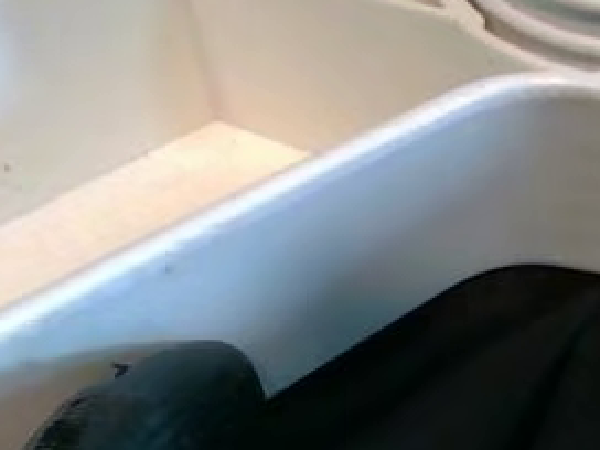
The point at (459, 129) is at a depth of 94 mm.
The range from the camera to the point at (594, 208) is 111 mm.
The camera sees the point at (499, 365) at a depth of 109 mm.
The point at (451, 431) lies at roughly 103 mm from the camera.
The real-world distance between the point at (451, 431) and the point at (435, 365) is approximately 10 mm.
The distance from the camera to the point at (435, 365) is 110 mm.
